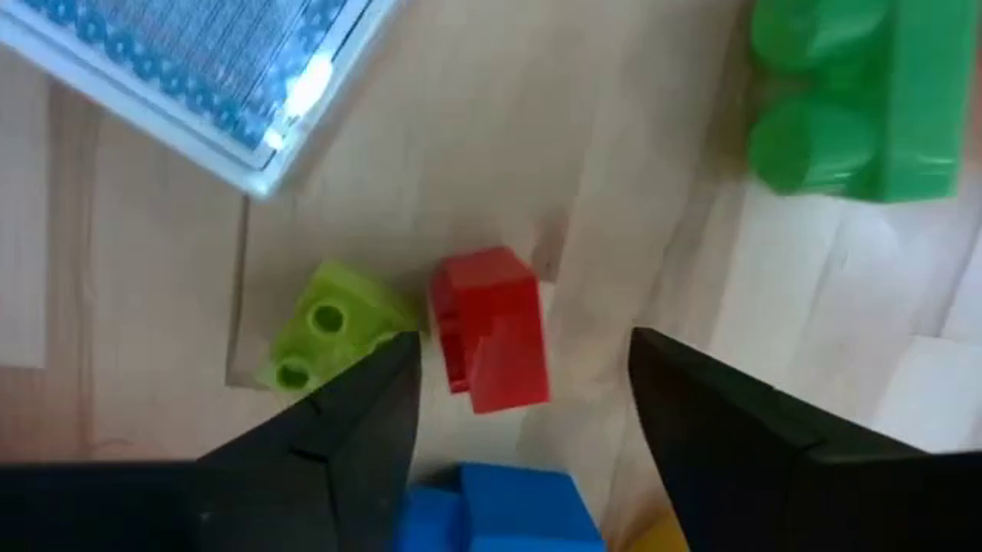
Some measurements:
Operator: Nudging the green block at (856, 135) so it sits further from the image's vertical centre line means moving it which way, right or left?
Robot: Right.
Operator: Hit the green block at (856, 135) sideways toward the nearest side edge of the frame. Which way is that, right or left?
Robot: Right.
